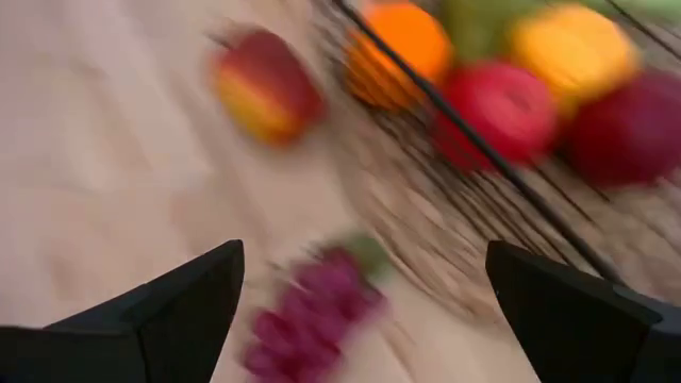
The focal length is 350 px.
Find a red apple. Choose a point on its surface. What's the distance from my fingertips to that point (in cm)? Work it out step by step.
Where the fingertips would meet: pixel (371, 253), depth: about 10.9 cm
Red apple: pixel (623, 133), depth: about 22.6 cm
Ahead = object depth - fingertip depth = 22.6 - 10.9 = 11.7 cm
Right of the fingertips: about 17.8 cm
Down from the fingertips: about -5.9 cm
Straight-line distance = sqrt(ahead^2 + right^2 + down^2) = sqrt(11.7^2 + 17.8^2 + (-5.9)^2) = 22.1 cm
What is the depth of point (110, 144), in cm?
28.2
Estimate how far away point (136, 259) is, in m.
0.256
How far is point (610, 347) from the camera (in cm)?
6.5
